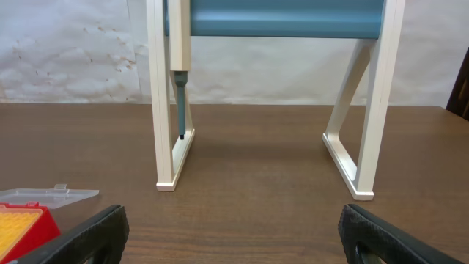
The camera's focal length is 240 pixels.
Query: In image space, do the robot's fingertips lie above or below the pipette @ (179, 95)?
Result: below
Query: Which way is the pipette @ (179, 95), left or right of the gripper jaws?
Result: left
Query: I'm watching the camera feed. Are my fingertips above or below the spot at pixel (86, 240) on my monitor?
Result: above
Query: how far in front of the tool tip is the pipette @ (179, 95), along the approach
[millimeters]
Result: 221mm
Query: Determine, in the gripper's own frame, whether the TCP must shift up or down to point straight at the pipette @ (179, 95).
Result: down
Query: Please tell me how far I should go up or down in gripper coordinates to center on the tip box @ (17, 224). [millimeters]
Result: down by 110mm
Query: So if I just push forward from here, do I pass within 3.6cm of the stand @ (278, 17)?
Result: no
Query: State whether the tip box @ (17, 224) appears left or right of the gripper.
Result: left
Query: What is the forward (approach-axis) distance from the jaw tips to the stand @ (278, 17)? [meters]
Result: 0.237m
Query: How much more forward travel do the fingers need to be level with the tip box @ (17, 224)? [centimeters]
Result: 8.2cm
